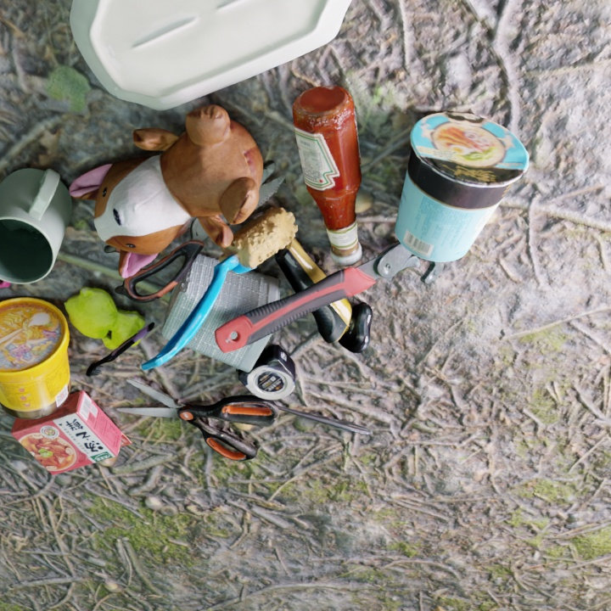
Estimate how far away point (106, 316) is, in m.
0.933
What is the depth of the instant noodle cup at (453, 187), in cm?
77.0
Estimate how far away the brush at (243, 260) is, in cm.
77.8
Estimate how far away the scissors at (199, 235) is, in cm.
83.8
